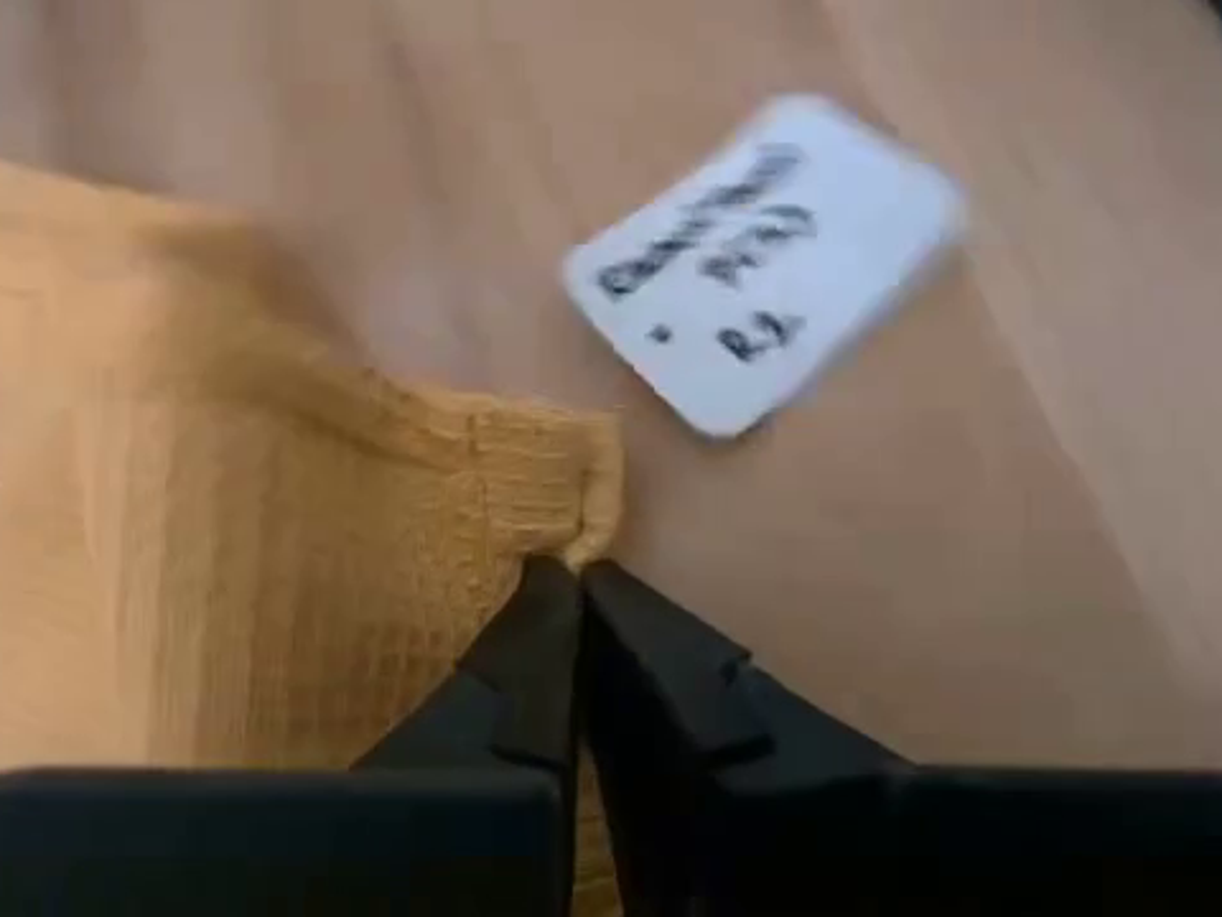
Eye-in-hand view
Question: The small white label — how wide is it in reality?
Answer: About 5.2 centimetres.

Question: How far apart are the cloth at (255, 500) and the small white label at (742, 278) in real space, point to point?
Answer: About 7.9 centimetres.

